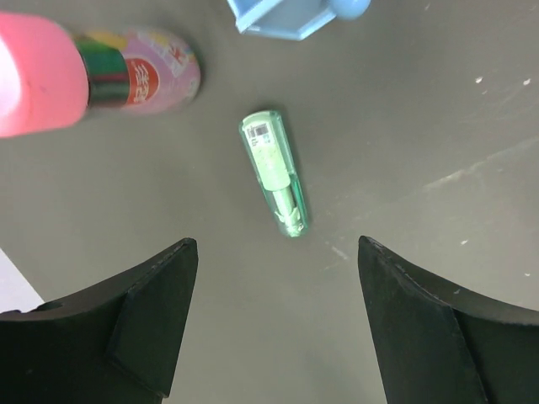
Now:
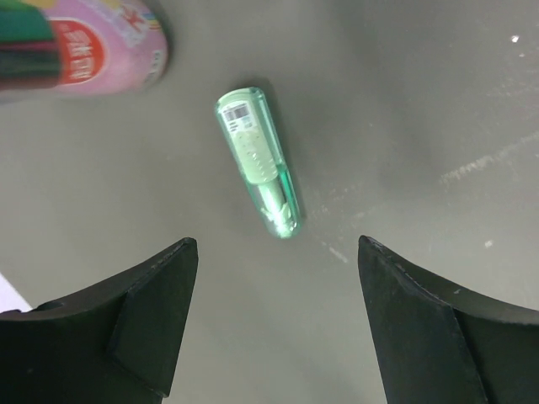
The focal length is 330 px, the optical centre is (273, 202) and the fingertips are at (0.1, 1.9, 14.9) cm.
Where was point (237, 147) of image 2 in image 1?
[256, 159]
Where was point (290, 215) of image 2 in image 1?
[299, 218]
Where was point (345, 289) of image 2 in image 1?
[345, 285]
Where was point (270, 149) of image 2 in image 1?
[285, 161]
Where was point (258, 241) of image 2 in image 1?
[270, 240]
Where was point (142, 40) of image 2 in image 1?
[183, 71]
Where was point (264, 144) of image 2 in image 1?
[280, 157]
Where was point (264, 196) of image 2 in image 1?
[277, 201]
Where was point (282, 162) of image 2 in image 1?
[294, 173]
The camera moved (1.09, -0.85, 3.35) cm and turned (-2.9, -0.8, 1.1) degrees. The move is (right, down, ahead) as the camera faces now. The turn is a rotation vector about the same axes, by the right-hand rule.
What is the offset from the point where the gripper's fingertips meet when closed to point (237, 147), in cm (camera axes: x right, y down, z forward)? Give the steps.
Match in image 1: (256, 159)
Lens distortion: small
Without the rotation = (256, 159) rotated by (2.9, 0.8, -1.1) degrees = (260, 142)
Shift in x = 260 - 237 = 23 px
Pixels from centre = 260 - 273 = -13 px
Depth = (focal length * move right - pixels from centre * move ahead) / shift = (330 * 1.09 - (-13) * 3.35) / 23 = (359.7 - (-43.55)) / 23 = 403.25 / 23 = 17.5 cm
Right of the camera = (x - centre x) * depth / focal length = (237 - 273) * 17.5 / 330 = -1.9 cm
Down from the camera = (y - centre y) * depth / focal length = (147 - 202) * 17.5 / 330 = -2.9 cm
Offset = (right, down, depth) - fingertips = (-1.9, -2.9, 17.5) - (0.1, 1.9, 14.9) = (-2.0, -4.8, 2.6) cm
Would closing now pinch that exact spot? no
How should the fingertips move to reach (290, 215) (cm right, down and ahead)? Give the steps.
Match in image 1: (299, 218)
Lens distortion: small
Without the rotation = (299, 218) rotated by (2.9, 0.8, -1.1) degrees = (304, 201)
Shift in x = 304 - 290 = 14 px
Pixels from centre = 304 - 273 = 31 px
Depth = (focal length * move right - pixels from centre * move ahead) / shift = (330 * 1.09 - 31 * 3.35) / 14 = (359.7 - 103.85) / 14 = 255.85 / 14 = 18.3 cm
Right of the camera = (x - centre x) * depth / focal length = (290 - 273) * 18.3 / 330 = 0.9 cm
Down from the camera = (y - centre y) * depth / focal length = (215 - 202) * 18.3 / 330 = 0.7 cm
Offset = (right, down, depth) - fingertips = (0.9, 0.7, 18.3) - (0.1, 1.9, 14.9) = (0.8, -1.2, 3.4) cm
Would closing now pinch that exact spot? no
